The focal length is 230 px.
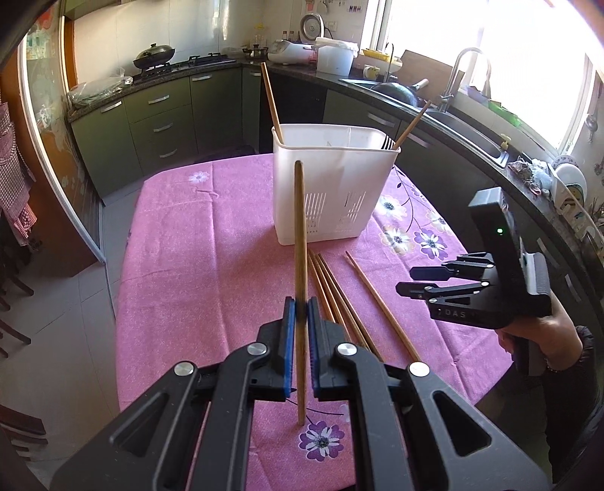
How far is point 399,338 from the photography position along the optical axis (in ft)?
0.845

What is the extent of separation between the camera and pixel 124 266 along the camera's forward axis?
27.6cm

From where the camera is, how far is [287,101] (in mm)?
1135

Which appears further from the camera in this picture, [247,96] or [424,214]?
[247,96]

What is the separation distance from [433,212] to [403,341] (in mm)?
296

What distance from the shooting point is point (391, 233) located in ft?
1.214

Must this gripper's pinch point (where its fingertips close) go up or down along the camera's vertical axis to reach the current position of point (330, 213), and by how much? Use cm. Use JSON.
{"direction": "up", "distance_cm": 7.8}

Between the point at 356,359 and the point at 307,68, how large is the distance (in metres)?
1.471

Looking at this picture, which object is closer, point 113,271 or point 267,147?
point 113,271

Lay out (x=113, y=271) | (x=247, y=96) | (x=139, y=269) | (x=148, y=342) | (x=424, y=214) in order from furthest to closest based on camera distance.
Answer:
(x=247, y=96) → (x=113, y=271) → (x=424, y=214) → (x=139, y=269) → (x=148, y=342)

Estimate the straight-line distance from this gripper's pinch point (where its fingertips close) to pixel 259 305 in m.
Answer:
0.153

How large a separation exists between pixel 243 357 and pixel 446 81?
1410mm

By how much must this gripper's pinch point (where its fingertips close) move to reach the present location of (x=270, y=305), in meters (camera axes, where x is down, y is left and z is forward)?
(0.035, 0.035, 0.142)

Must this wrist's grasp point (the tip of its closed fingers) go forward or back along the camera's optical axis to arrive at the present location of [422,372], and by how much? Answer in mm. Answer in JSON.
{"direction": "back", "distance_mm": 69}

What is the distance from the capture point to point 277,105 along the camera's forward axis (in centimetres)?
121.6

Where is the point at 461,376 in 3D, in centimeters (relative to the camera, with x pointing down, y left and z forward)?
(17.4, -21.8, 22.1)

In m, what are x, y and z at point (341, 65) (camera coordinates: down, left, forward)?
(-1.000, -0.231, 0.975)

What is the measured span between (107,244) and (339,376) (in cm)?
161.6

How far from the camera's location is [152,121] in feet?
3.822

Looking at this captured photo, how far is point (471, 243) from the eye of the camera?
682 millimetres

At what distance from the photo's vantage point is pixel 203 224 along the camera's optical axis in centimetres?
34.4

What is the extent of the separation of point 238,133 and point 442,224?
69.94 inches

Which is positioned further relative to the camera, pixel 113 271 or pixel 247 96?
pixel 247 96

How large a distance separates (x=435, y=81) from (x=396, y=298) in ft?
4.094

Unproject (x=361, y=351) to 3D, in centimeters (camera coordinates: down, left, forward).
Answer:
(3.8, -2.2, 7.6)

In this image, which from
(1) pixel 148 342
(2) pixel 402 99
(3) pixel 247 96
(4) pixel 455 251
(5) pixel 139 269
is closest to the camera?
(1) pixel 148 342

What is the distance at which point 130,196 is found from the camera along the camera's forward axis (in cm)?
139.0
